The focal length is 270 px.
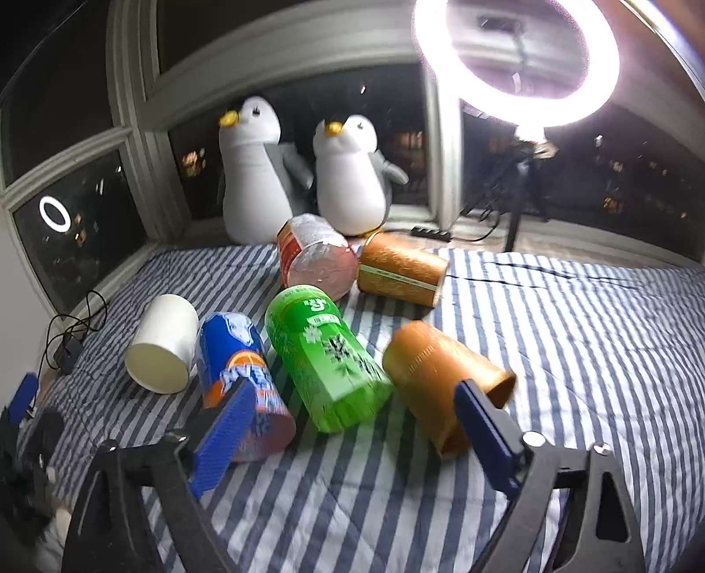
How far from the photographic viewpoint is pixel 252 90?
38.4 cm

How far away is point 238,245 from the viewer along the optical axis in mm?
484

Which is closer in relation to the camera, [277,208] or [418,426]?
[418,426]

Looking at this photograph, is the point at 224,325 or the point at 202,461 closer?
the point at 202,461

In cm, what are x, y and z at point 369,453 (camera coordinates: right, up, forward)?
(1.2, -10.7, 17.7)

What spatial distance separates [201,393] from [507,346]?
30.5 centimetres

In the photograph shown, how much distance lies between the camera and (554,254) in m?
0.369

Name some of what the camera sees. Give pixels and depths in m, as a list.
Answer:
- gold cup [399, 269]: 0.266 m
- orange cup [441, 375]: 0.151 m
- green cup [326, 357]: 0.181 m
- blue cup [238, 366]: 0.181 m
- cream cup [161, 346]: 0.201 m
- red-and-pink cup [315, 254]: 0.272 m

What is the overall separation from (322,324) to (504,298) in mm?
216

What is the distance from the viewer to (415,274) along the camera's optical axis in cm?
26.1

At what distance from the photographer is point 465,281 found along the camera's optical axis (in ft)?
1.036

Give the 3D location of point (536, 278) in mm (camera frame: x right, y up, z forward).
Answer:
(240, 36, 299)

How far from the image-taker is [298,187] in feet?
1.429

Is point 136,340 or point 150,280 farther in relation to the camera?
point 150,280

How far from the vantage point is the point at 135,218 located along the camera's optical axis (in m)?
0.555

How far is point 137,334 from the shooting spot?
20.3 cm

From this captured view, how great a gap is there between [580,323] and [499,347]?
12.0 centimetres

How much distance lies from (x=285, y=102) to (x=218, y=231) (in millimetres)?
348
